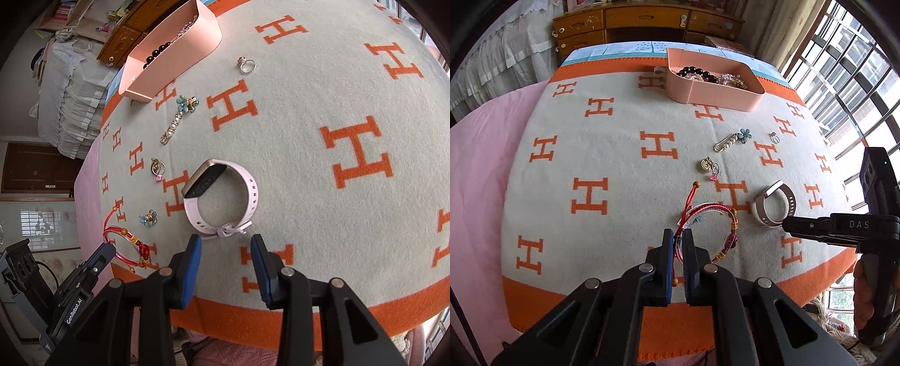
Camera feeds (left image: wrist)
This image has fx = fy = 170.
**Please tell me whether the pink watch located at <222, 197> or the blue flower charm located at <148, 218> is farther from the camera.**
the blue flower charm

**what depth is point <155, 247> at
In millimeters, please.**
roughly 210 millimeters

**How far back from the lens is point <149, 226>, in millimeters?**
roughly 216 millimeters

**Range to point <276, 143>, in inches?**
roughly 4.8 inches

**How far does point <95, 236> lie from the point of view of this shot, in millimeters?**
roughly 806 millimeters

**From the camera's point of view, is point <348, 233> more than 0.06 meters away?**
yes

